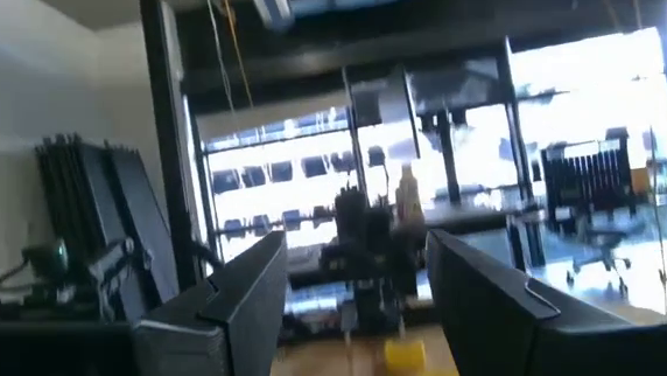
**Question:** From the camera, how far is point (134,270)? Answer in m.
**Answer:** approx. 1.01 m

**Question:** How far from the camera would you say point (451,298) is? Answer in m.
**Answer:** approx. 0.09 m

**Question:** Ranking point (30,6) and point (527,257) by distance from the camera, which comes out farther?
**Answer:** point (527,257)

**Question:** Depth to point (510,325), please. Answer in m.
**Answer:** approx. 0.07 m

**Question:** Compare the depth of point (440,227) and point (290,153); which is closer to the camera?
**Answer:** point (440,227)

